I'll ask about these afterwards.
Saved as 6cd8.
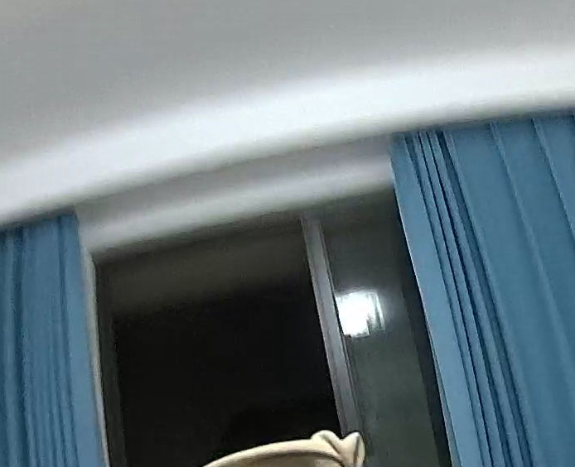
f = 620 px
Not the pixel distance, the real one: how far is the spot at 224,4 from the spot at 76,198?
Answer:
about 3.2 ft
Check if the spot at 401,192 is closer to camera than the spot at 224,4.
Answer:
no
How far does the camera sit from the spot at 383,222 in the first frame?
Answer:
about 8.4 ft
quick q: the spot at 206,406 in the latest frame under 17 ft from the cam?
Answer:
yes
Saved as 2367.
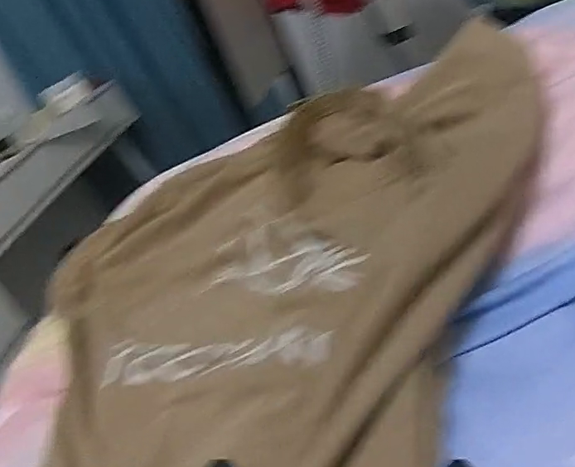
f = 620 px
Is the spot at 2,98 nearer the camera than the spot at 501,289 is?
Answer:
no
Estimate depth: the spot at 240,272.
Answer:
about 1.5 ft
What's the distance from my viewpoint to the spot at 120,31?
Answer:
about 7.4 ft
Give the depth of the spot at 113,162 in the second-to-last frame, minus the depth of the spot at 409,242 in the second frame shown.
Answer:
6.7 ft
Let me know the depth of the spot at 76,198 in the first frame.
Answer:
about 7.9 ft
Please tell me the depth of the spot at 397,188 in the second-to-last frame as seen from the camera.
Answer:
about 7.8 ft
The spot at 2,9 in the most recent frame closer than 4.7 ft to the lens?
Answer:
no
